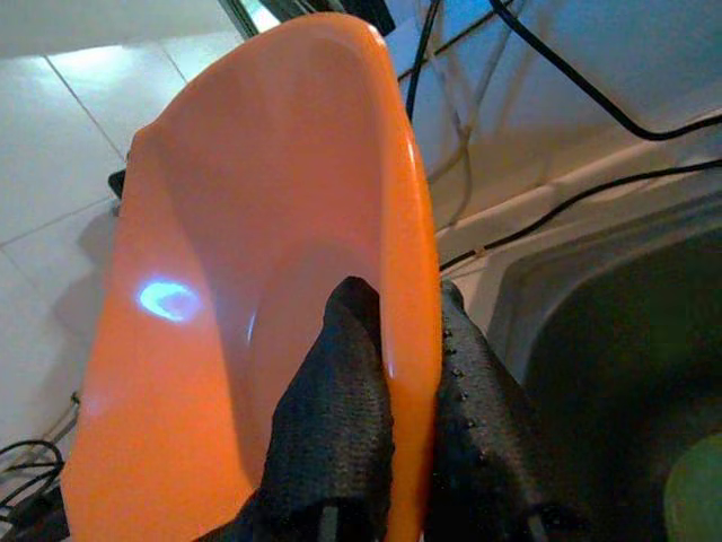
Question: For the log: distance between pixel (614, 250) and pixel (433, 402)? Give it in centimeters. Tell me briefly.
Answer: Taking depth into account, pixel (614, 250) and pixel (433, 402) are 34.7 cm apart.

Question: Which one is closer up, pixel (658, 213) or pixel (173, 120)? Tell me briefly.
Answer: Between pixel (658, 213) and pixel (173, 120), the one that comes first in depth is pixel (173, 120).

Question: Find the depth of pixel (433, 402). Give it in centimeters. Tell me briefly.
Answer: From the viewpoint of this photo, pixel (433, 402) is 6.4 cm away.

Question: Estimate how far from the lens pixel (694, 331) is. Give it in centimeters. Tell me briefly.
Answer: From the lens, pixel (694, 331) is about 34.1 cm away.

